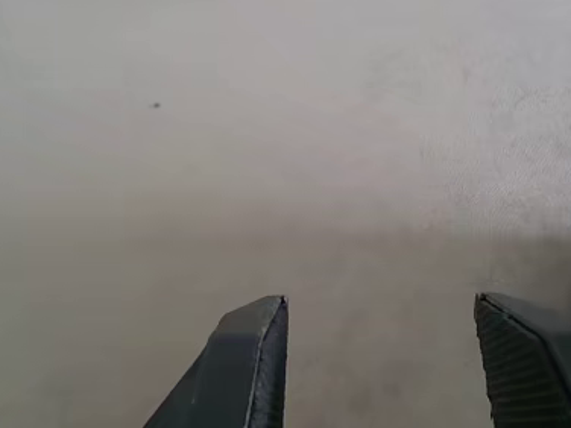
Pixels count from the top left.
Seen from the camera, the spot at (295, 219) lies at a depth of 18 centimeters.
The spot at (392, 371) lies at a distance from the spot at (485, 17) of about 16 centimeters.
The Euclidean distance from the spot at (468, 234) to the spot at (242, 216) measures 7 centimeters.
